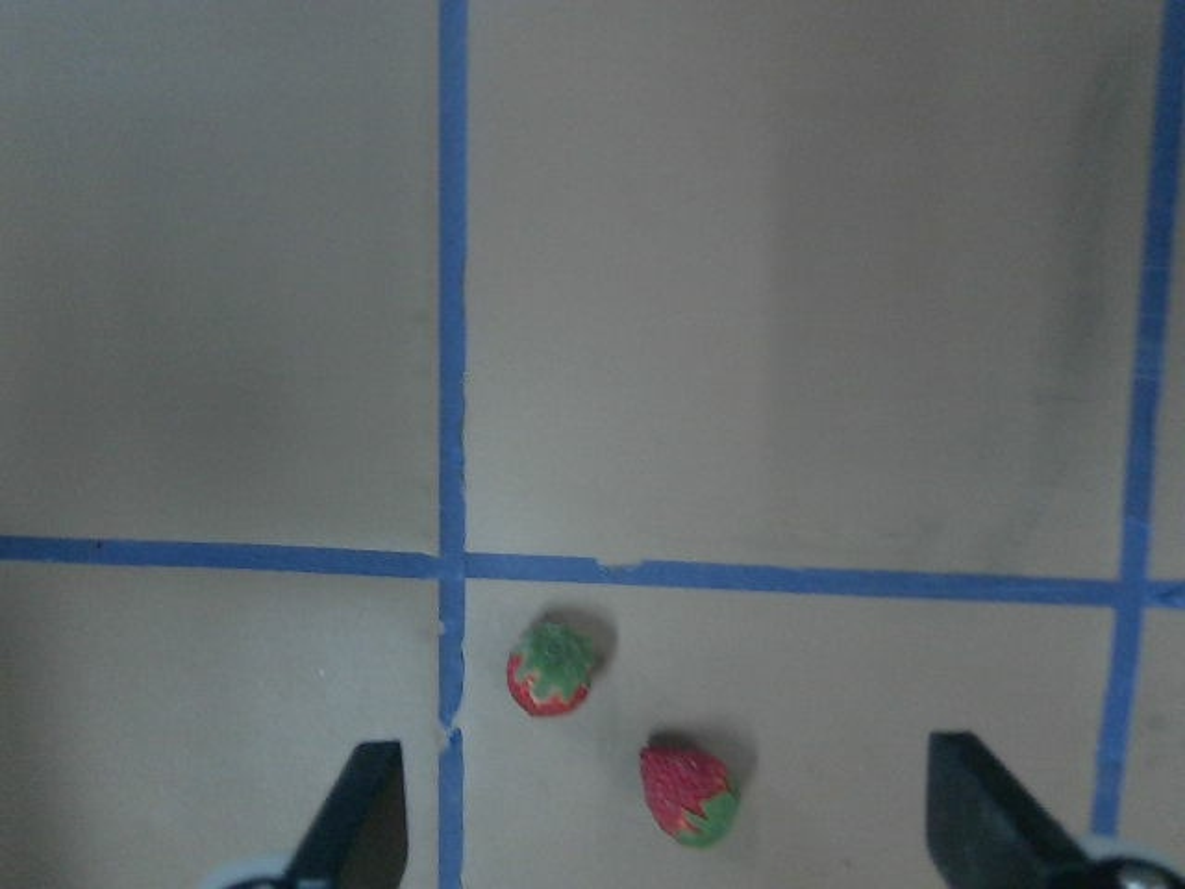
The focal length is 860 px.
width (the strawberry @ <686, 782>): 3.1 centimetres
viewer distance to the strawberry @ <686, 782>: 29.7 centimetres
